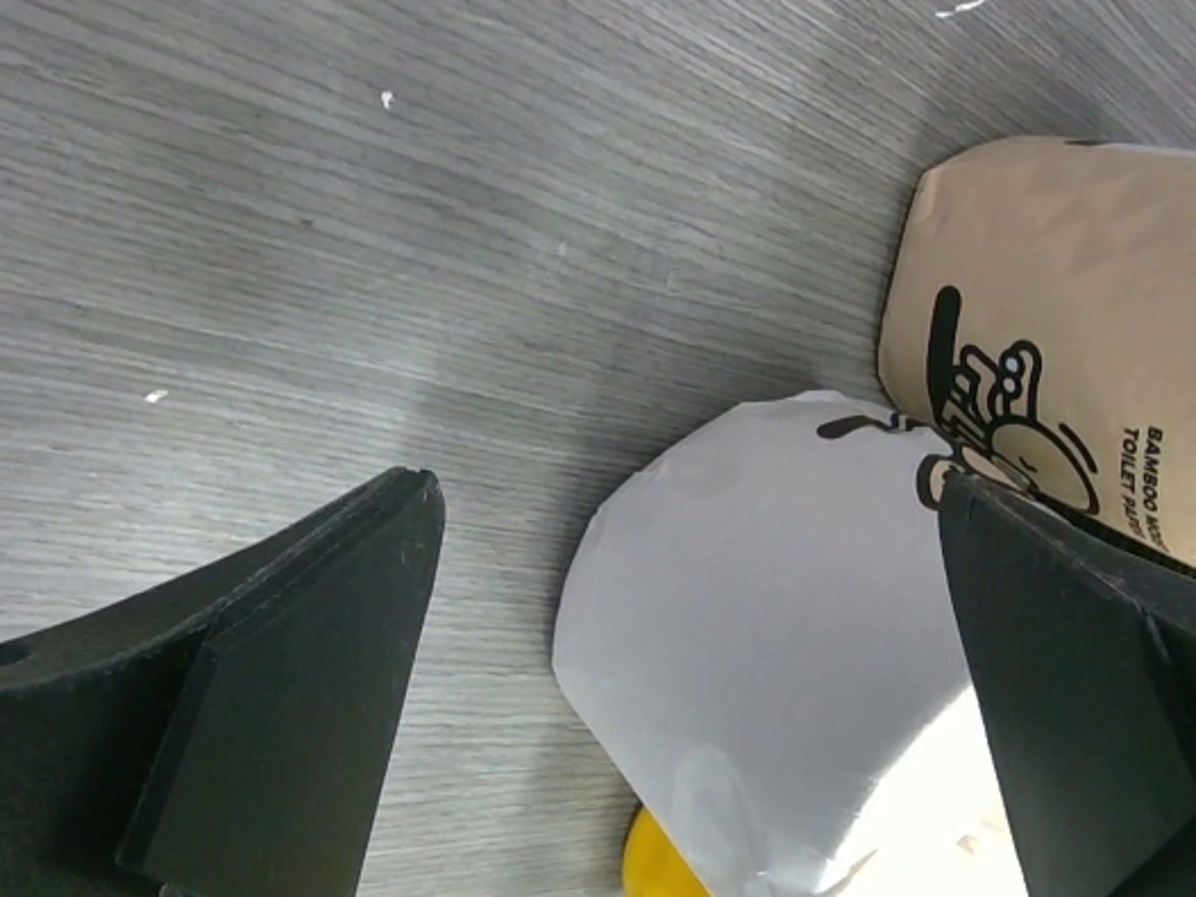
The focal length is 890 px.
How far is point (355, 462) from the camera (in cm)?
19.5
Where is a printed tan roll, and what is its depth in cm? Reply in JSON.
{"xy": [1172, 341], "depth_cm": 19.1}
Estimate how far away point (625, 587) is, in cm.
20.8
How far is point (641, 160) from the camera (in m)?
0.208
